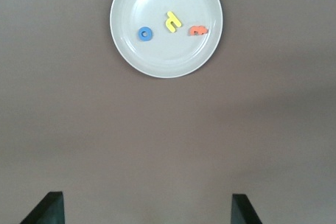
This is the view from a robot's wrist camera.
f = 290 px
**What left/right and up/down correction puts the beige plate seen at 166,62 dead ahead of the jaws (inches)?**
Right: 0.3in and up: 3.1in

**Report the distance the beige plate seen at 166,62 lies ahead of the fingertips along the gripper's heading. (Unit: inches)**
~15.2in

